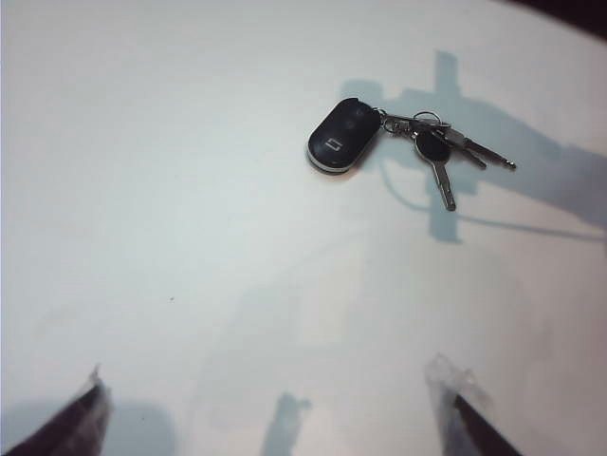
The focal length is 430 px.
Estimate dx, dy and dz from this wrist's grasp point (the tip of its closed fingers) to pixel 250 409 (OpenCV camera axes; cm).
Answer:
(-2.1, 5.2, 12.1)

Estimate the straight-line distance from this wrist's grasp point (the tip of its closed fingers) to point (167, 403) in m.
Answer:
0.138

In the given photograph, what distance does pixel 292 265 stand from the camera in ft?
0.840

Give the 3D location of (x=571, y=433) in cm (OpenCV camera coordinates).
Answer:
(14.6, 11.5, 24.2)

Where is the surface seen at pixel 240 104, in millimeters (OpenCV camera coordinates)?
(-50, -88, 305)

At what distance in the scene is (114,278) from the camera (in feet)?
0.762

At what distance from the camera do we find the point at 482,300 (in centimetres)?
27.0

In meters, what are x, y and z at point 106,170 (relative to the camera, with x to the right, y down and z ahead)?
(-0.124, -0.035, 0.261)

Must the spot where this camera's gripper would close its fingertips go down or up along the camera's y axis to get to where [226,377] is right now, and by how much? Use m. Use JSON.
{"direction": "down", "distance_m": 0.038}

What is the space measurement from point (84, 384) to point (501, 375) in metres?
0.222

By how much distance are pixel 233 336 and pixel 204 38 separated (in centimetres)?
22.9

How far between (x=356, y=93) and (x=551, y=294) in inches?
7.81

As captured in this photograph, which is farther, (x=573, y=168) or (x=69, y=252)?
(x=573, y=168)

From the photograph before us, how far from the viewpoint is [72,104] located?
0.279 meters

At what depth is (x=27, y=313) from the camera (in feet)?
0.709

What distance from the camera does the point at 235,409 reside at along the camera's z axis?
214 mm

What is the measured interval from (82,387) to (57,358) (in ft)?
0.063

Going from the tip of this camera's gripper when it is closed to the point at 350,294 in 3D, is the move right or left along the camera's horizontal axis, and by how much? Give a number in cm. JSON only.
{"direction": "right", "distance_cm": 3.2}

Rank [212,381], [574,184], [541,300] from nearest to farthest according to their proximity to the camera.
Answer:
[212,381]
[541,300]
[574,184]

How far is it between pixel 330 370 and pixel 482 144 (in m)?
0.213

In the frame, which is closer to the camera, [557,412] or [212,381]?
[212,381]

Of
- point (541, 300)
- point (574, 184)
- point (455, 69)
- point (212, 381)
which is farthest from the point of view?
point (455, 69)

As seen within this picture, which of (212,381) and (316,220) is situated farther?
(316,220)

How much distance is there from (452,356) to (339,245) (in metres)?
0.092

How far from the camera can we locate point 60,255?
0.232 meters

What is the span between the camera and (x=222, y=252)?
25.1 cm

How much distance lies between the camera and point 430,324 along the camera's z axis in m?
0.256
